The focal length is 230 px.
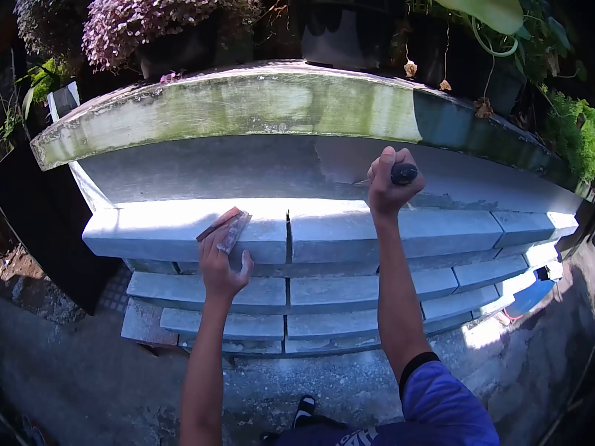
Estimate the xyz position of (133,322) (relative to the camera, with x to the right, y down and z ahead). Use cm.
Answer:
(-98.0, 60.3, 102.3)

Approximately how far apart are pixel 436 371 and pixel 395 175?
283 millimetres

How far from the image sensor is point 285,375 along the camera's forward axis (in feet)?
4.053

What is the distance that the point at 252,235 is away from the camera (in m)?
0.413

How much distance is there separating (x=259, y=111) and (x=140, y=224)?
0.365 metres

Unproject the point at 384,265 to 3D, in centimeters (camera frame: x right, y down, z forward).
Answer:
(14.1, 6.8, 34.8)

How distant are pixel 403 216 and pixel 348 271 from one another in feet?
0.849

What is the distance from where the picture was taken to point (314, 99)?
23.3 centimetres

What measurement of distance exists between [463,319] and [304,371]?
3.515 ft

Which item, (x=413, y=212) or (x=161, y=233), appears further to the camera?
(x=413, y=212)

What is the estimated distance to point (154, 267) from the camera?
0.601 m

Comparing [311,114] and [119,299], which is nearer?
[311,114]

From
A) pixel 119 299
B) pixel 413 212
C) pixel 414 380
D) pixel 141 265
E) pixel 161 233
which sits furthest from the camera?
pixel 119 299

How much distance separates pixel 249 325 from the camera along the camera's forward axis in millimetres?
784

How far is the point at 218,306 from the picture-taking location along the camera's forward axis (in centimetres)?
36.8

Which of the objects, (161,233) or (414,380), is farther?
(161,233)

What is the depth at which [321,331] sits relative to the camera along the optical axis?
79.8 centimetres

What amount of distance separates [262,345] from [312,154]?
3.057 feet

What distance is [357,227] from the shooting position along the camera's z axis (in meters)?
0.440

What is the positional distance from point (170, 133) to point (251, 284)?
0.496m

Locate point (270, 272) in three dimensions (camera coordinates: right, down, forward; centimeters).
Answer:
(-7.7, 14.3, 64.5)

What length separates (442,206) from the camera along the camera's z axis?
48.2cm

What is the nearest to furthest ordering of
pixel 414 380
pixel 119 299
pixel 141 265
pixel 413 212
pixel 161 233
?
1. pixel 414 380
2. pixel 161 233
3. pixel 413 212
4. pixel 141 265
5. pixel 119 299
